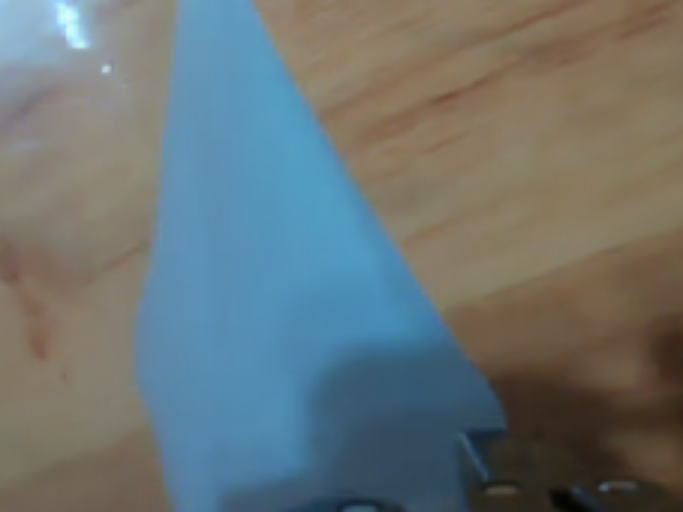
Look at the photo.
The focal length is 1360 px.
[request] Depth reading at pixel (678, 450)? Give it in centimetres. Roughly is fine.
[reply] Around 59 cm.
[request] Depth reading at pixel (215, 94)? Give it in centimetres. Roughly is fine.
[reply] Around 53 cm.
[request] Depth reading at pixel (272, 19)? Give it in centimetres. Roughly is fine.
[reply] Around 54 cm.
[request] Depth reading at pixel (136, 284)? Give it in centimetres. Roughly is fine.
[reply] Around 54 cm.
[request] Depth reading at pixel (600, 31)? Give it in centimetres. Roughly is fine.
[reply] Around 56 cm.
[request] Depth reading at pixel (519, 230)? Give it in centimetres. Roughly is fine.
[reply] Around 57 cm.
[request] Where along the depth axis is pixel (100, 423), counting from the camera? Give it in centimetres. Roughly is fine.
[reply] 55 cm, roughly.
